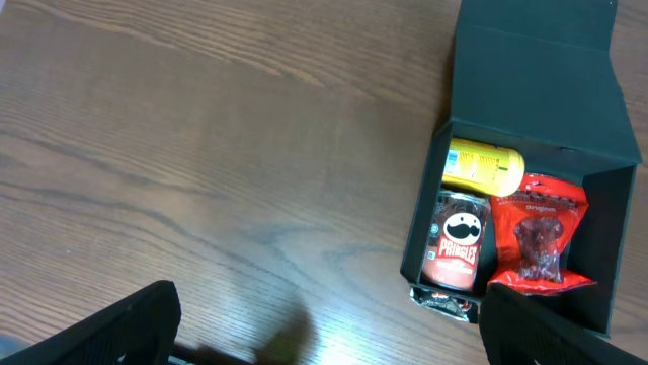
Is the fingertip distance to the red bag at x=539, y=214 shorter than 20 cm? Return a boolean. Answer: False
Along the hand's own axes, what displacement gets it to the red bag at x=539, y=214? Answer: Right by 24.4 cm / down by 12.4 cm / forward by 24.9 cm
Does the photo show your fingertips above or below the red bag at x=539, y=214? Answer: Below
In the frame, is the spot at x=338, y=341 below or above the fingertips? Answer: Below
